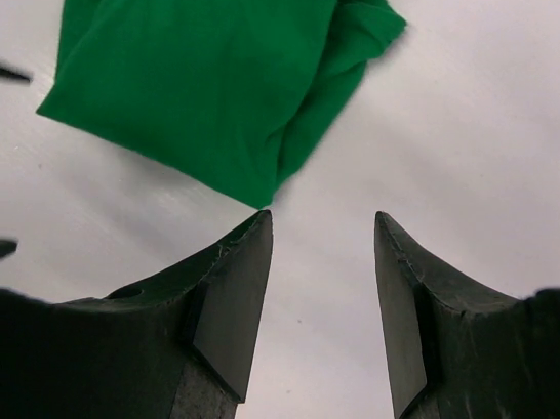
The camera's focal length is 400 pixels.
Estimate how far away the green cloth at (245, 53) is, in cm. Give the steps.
True span ≈ 22.9 cm
Edges: (63, 14), (360, 78)
Span in the image = √((360 - 63)² + (78 - 14)²) = 304 px
Depth = focal length · true span / span in the image = 400 · 22.9 / 304 = 30.1 cm
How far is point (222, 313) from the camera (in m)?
0.086
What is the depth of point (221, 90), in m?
0.290
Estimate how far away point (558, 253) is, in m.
0.360
